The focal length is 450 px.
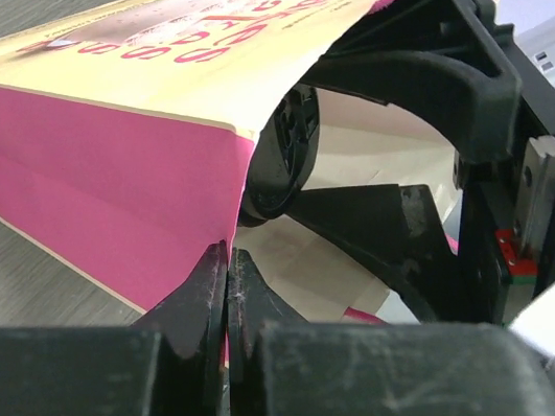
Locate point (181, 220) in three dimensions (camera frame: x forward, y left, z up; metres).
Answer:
(0.139, 0.030, -0.004)

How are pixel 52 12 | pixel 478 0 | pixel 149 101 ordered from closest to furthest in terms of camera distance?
pixel 149 101 → pixel 478 0 → pixel 52 12

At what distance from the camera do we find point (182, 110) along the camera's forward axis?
11.5 centimetres

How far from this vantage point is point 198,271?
113 mm

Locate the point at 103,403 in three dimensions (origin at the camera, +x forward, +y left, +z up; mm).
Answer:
(30, 12, -13)

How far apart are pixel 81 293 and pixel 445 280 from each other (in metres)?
0.265

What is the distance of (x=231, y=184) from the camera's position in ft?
0.381

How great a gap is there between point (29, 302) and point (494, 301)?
0.300m

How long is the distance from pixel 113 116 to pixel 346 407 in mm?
120

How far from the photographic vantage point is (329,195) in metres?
0.245

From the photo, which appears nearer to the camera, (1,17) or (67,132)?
(67,132)

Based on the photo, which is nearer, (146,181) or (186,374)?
(186,374)

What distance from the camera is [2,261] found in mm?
309

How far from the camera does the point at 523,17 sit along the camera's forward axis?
0.727 m

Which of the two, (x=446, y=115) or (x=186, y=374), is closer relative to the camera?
(x=186, y=374)

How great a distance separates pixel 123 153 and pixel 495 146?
104mm

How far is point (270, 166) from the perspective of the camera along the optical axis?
221 millimetres

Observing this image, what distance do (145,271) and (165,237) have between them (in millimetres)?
30

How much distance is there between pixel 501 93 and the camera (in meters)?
0.110

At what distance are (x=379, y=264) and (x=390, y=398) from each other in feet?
0.592

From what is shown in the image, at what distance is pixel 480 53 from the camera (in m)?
0.127

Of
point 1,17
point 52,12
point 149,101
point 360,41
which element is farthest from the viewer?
point 52,12

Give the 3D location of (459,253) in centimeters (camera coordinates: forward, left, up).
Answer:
(19.8, -7.6, -1.9)
